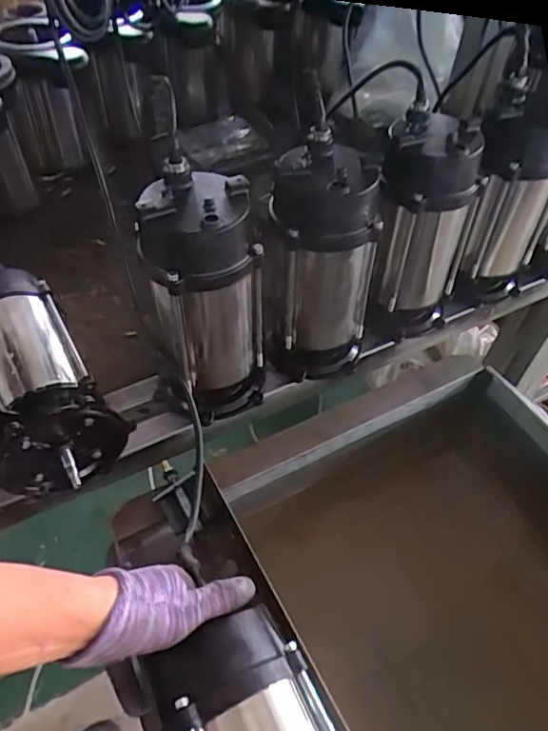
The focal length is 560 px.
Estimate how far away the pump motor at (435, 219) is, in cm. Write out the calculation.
Edge pixels: (429, 108), (399, 337)
Actual span ≈ 31.0 cm
Span in the image = √((429 − 399)² + (337 − 108)²) = 231 px
Distance = focal length × actual span ÷ span in the image = 560 × 31.0 ÷ 231 = 75.2 cm
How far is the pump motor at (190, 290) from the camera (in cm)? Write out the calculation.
Edge pixels: (183, 157), (223, 416)
Actual span ≈ 30.4 cm
Span in the image = √((223 − 183)² + (416 − 157)²) = 262 px
Distance = focal length × actual span ÷ span in the image = 560 × 30.4 ÷ 262 = 65.0 cm
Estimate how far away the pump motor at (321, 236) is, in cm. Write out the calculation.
Edge pixels: (328, 125), (295, 378)
Actual span ≈ 32.0 cm
Span in the image = √((328 − 295)² + (378 − 125)²) = 255 px
Distance = focal length × actual span ÷ span in the image = 560 × 32.0 ÷ 255 = 70.3 cm
